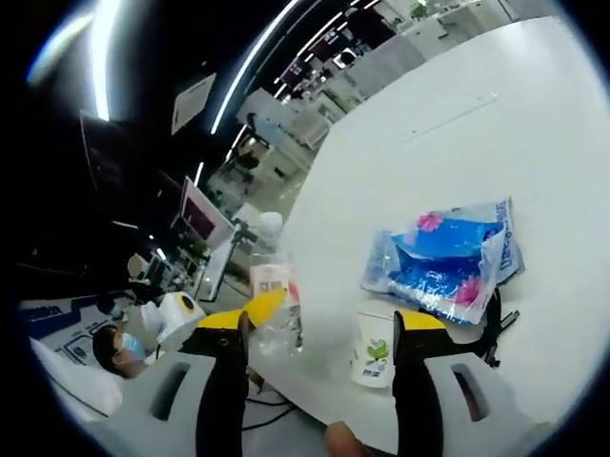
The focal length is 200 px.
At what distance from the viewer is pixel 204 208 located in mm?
605

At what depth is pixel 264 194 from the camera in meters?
4.840

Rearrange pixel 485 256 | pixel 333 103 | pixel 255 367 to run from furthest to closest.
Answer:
pixel 333 103 > pixel 255 367 > pixel 485 256

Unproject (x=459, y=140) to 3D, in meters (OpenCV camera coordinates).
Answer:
(0.267, -0.153, 0.282)

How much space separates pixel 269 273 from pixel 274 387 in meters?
0.282

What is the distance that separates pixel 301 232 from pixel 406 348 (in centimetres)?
52.9

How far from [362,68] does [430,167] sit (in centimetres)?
98.0

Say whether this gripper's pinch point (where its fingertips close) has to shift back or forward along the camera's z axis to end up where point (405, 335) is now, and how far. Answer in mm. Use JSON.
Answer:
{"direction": "back", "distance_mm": 53}

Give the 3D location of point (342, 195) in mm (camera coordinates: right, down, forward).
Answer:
(68, -71, 520)

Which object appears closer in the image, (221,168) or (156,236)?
(156,236)

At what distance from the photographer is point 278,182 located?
4.756 metres

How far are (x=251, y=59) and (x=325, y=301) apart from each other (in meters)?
4.510

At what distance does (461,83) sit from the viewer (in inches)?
13.33

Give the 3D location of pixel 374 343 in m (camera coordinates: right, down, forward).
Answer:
(0.056, 0.118, 0.166)

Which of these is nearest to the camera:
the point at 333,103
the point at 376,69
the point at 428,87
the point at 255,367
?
the point at 255,367

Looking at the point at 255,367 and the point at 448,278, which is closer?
the point at 448,278

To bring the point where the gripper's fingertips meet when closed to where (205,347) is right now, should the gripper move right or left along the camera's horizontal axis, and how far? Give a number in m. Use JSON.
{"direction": "left", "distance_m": 0.057}

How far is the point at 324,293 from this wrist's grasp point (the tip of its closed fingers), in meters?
0.246

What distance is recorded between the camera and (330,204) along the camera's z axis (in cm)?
54.5

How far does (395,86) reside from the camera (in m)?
0.699

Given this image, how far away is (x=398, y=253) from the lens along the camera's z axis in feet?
0.758

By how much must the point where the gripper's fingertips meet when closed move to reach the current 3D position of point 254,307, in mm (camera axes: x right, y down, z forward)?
(-72, 27, 50)

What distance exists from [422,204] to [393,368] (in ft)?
0.803

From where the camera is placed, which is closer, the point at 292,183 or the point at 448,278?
the point at 448,278

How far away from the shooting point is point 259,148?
14.237 feet

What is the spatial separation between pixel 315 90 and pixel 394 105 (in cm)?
316.4

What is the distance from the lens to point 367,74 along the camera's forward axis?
0.908 m
